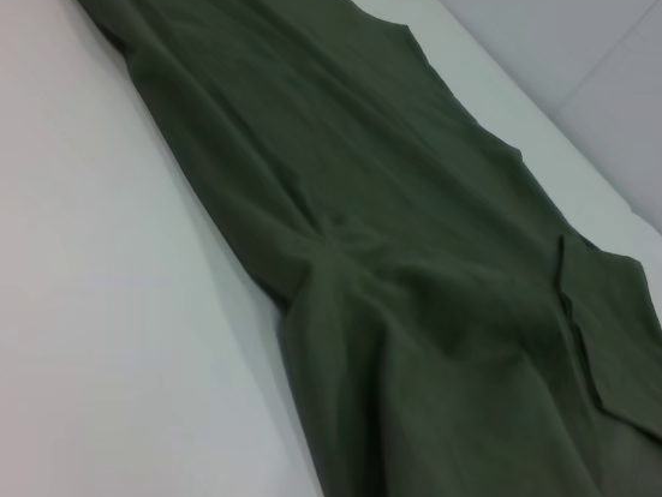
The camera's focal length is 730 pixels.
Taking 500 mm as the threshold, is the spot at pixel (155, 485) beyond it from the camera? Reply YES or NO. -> NO.
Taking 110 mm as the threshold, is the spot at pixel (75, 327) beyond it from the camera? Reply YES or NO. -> YES.
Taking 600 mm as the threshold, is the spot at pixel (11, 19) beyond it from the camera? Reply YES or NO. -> NO.
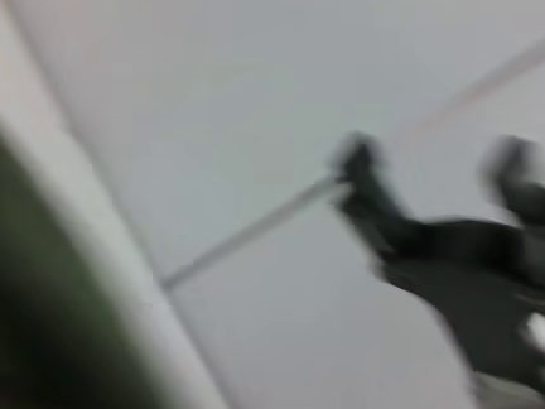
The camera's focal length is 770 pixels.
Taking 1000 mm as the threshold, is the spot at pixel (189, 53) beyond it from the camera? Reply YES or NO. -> NO.
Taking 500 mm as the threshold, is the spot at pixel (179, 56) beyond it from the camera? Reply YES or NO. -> YES.
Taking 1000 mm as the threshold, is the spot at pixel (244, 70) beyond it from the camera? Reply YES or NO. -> NO.
